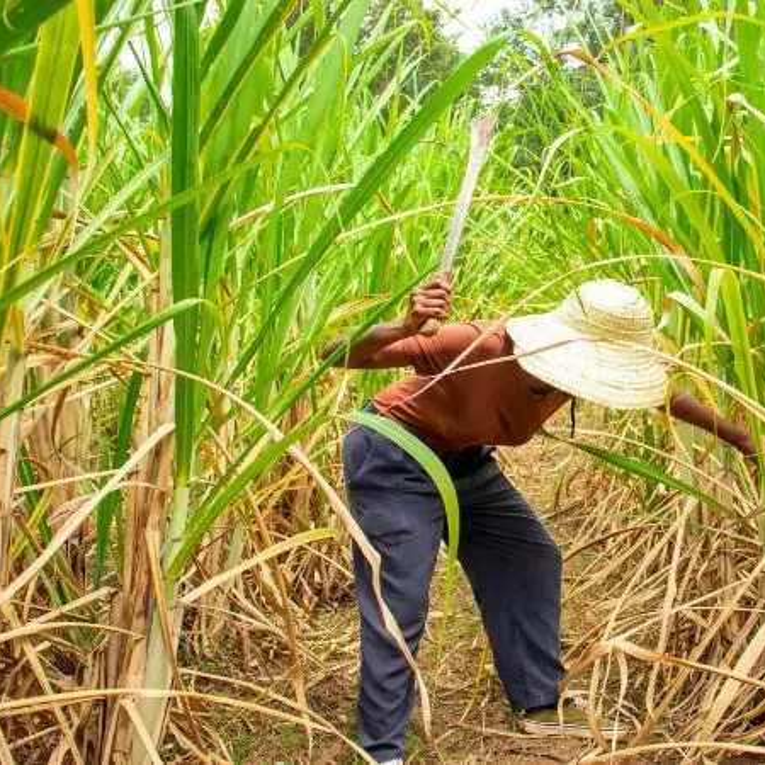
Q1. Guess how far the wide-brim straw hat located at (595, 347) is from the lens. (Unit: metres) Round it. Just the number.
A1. 4.02

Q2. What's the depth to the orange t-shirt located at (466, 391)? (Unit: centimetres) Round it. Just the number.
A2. 453

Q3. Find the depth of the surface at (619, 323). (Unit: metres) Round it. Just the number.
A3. 3.99

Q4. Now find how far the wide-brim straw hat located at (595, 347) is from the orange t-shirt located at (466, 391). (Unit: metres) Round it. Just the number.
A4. 0.65

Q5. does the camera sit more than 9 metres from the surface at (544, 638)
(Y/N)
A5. N

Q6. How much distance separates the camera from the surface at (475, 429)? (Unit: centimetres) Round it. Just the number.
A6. 459

